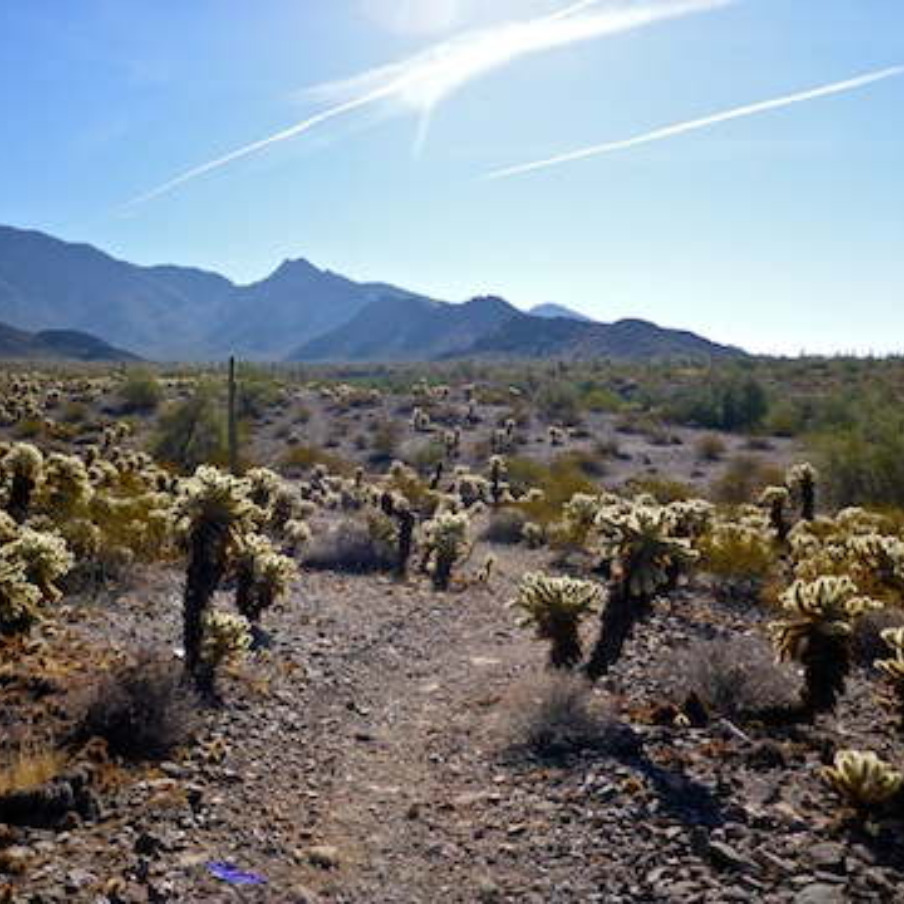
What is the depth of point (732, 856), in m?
5.121
